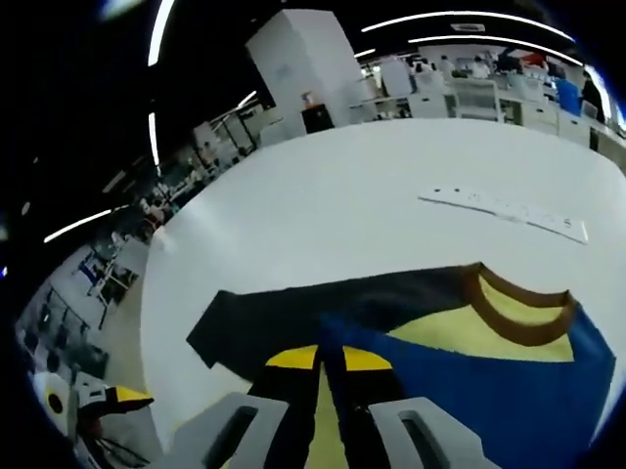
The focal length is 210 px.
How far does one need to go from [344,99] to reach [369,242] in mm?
2732

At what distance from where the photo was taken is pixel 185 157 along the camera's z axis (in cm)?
386.0

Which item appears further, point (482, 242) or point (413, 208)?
point (413, 208)

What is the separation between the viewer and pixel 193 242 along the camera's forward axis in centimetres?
57.6

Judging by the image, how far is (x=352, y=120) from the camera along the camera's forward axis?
2.312 meters

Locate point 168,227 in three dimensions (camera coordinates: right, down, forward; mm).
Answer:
(-1007, -156, 1061)

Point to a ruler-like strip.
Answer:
(504, 212)

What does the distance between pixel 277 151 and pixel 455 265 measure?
45.33 inches

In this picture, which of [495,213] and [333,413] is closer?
[333,413]

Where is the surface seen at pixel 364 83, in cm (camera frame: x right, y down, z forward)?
(44.6, -188.9, 174.0)

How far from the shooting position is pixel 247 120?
4.149m

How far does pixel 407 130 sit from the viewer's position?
0.568 m

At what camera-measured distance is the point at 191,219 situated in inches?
32.82

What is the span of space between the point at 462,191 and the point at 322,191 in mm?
282

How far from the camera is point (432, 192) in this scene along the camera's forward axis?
0.966 ft

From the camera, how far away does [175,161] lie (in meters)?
3.730

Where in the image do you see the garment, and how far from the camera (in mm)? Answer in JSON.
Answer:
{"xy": [469, 381], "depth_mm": 103}

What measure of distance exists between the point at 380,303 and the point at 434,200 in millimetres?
192

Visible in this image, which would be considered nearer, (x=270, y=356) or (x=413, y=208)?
(x=270, y=356)

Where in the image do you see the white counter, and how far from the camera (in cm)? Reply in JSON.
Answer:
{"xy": [342, 205], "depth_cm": 36.4}
